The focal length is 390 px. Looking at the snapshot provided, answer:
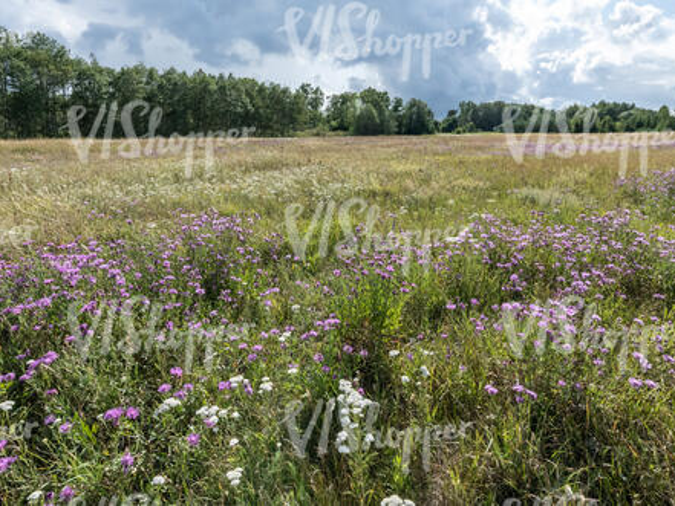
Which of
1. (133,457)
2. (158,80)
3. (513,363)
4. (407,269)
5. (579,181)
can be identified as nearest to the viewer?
(133,457)

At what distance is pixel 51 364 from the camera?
2629 mm

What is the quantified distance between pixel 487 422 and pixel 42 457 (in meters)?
2.52

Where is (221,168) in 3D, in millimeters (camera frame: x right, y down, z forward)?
(-3986, -2887, 13320)

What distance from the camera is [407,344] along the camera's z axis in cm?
295

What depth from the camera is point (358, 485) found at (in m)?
1.88

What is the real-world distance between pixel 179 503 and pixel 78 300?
2.00 meters

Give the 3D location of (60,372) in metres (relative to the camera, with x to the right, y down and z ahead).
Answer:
(-1.85, 0.80, 2.60)

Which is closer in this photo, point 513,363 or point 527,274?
point 513,363

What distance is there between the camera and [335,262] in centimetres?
500

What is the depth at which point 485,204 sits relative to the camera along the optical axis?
7978 millimetres

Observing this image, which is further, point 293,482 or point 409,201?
point 409,201

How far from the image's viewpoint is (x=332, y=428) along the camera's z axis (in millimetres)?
2340

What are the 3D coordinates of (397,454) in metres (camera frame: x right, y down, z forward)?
(0.31, 1.06, 2.03)

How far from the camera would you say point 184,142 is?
28118 millimetres

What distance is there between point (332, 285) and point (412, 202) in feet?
15.5

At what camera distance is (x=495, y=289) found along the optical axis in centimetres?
394

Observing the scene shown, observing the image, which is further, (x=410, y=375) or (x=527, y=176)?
(x=527, y=176)

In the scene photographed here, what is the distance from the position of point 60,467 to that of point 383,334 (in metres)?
2.10

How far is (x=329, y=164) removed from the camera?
14327 mm

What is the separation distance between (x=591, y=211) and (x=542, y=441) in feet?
19.0

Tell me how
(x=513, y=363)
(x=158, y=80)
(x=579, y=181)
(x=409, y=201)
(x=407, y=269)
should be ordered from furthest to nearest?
(x=158, y=80), (x=579, y=181), (x=409, y=201), (x=407, y=269), (x=513, y=363)

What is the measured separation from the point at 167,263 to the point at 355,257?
206cm
